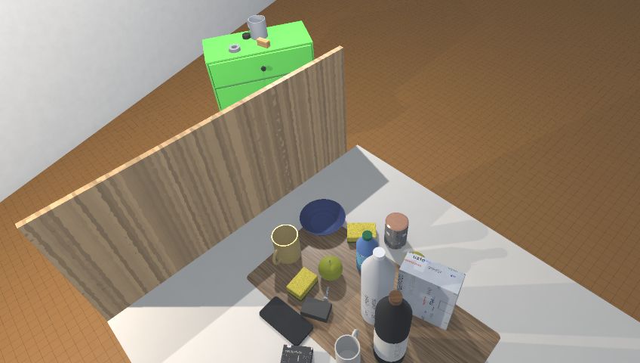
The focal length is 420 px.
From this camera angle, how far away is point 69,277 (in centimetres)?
120.7

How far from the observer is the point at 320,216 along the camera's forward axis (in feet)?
4.953

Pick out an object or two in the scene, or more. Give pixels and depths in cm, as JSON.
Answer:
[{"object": "bottle", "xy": [392, 328], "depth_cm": 97.2}, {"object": "sponge", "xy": [302, 283], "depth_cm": 129.6}, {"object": "can", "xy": [395, 231], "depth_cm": 132.1}, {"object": "mug", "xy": [348, 349], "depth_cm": 117.2}]

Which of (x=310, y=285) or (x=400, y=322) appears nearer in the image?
(x=400, y=322)

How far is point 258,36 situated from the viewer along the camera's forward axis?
2275 mm

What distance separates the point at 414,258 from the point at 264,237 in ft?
1.847

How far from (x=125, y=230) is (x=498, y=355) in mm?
1119

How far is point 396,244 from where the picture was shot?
137.3 cm

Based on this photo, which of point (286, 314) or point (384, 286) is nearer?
point (384, 286)

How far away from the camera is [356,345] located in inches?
44.18

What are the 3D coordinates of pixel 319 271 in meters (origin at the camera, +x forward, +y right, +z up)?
(1.308, -0.001, -0.280)

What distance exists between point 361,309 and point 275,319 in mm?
257

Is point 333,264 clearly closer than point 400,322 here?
No

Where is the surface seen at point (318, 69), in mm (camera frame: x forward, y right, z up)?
(1481, -4, 394)

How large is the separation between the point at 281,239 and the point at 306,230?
0.087 meters

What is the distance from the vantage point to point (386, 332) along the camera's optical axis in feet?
3.255

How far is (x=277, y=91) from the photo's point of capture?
1397mm

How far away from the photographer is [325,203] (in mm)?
1524
